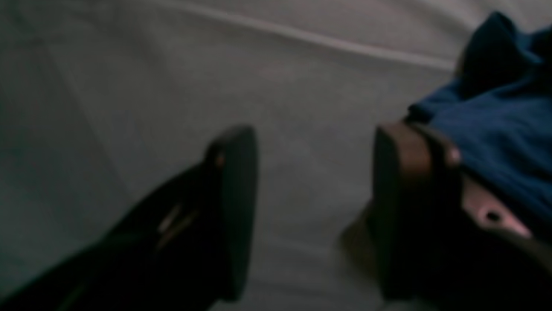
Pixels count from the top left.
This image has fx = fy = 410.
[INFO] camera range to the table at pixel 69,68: 9.1 inches
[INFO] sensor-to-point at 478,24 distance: 11.3 inches
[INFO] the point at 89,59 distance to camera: 9.3 inches
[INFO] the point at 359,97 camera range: 9.6 inches
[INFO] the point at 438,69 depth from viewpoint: 10.3 inches
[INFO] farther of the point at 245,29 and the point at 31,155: The point at 245,29
